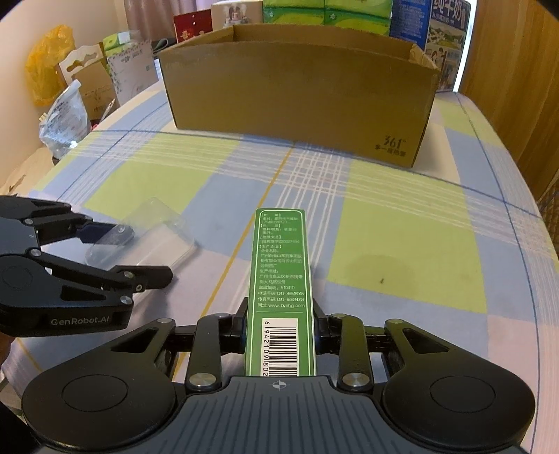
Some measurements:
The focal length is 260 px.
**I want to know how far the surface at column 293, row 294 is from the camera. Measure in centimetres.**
About 11.0 cm from the camera.

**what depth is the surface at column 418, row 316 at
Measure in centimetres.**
Roughly 17.2 cm from the viewpoint.

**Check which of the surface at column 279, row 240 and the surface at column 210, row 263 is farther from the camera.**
The surface at column 210, row 263 is further.

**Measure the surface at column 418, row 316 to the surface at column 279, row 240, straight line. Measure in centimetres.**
About 12.8 cm, straight-line.

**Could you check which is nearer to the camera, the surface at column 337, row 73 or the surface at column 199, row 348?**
The surface at column 199, row 348 is the nearer one.

